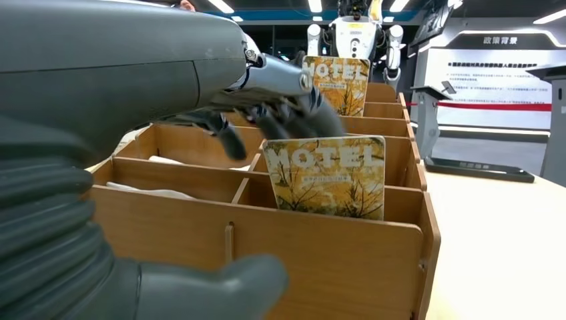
Input: So how far away from us is pixel (x=255, y=191) in this picture? Measure in cm. Just the number.
Output: 16.6
Input: Can you measure pixel (x=255, y=191) to pixel (x=398, y=243)? Measure in cm. Just the number.
Output: 7.9
Input: how far pixel (x=370, y=197) from pixel (x=193, y=208)
Measure in cm. Just the number.
Output: 8.7
Input: Can you measure pixel (x=328, y=296) to pixel (x=229, y=189)? Measure in cm. Just the number.
Output: 7.9
Input: Between pixel (x=328, y=296) and pixel (x=229, y=189), what's closest to the camera?
Output: pixel (x=328, y=296)
